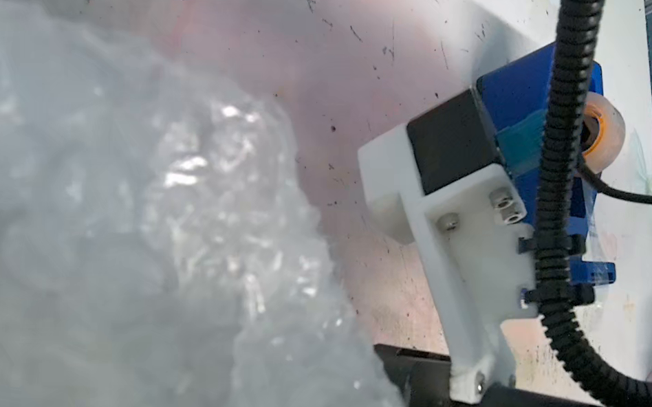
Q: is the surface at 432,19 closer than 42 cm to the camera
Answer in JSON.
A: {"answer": true}
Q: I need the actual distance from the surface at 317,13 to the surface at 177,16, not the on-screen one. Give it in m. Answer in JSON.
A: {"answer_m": 0.076}
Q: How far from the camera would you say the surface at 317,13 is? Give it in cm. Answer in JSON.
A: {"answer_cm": 25.8}
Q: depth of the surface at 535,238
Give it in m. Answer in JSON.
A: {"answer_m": 0.105}
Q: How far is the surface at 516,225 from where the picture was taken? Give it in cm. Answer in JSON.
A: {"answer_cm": 12.9}
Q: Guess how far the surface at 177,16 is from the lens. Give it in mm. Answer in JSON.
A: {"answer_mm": 214}
